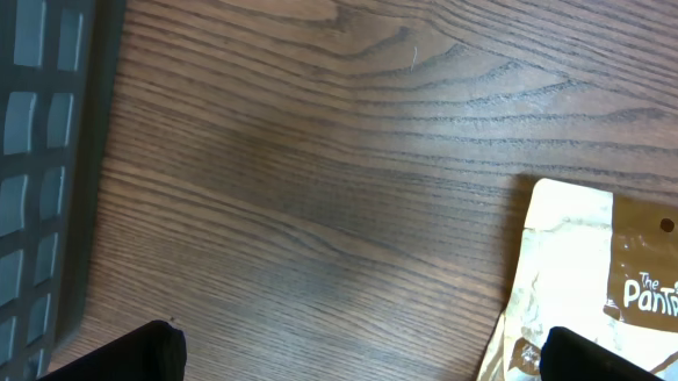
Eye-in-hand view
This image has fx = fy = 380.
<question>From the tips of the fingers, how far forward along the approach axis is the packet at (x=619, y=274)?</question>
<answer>8.7 cm.</answer>
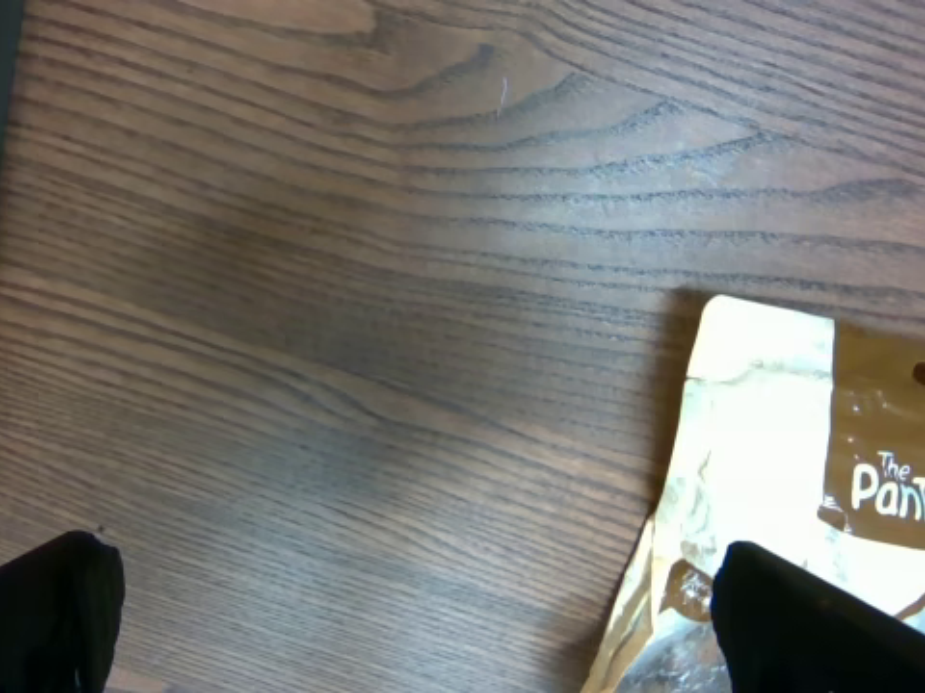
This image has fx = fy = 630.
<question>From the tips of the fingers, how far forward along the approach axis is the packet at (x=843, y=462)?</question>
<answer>8.5 cm.</answer>
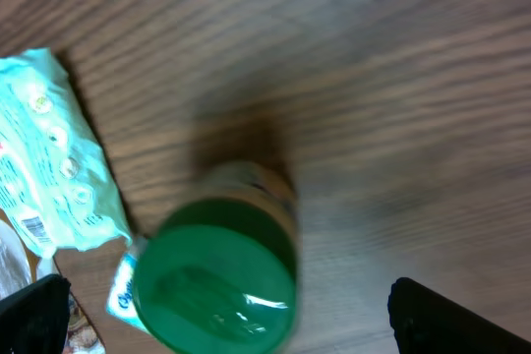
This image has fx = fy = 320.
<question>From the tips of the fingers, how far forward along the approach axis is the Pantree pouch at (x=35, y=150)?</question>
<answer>9.9 cm.</answer>
